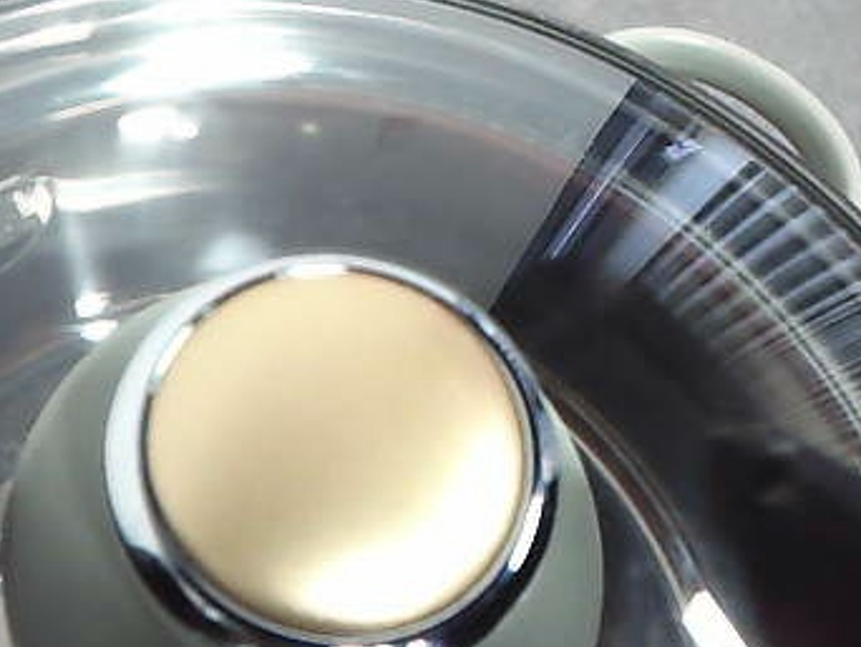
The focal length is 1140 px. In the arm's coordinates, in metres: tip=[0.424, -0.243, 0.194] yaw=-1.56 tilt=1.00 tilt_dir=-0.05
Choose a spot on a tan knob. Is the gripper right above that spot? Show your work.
Tan knob: at (336, 439)
Spot straight below the gripper: (340, 451)
Error right in the picture ≈ -0.002 m
Error up in the picture ≈ -0.006 m
Picture right, in the arm's axes = (cos(yaw), sin(yaw)) = (cos(-1.56), sin(-1.56)) = (0.011, -1.000)
Picture up, in the arm's axes = (-sin(yaw), cos(yaw)) = (1.000, 0.011)
Move = error right × picture right + error up × picture up = -0.002 × (0.011, -1.000) + (-0.006) × (1.000, 0.011) = (-0.006, 0.002) m
Target = tip + move = (0.424, -0.243) + (-0.006, 0.002) = (0.418, -0.241) m
Length of the move = √((-0.006)² + 0.002²) = 0.006 m
Lined up (within 0.02 m)? 0.006 < 0.02, so yes
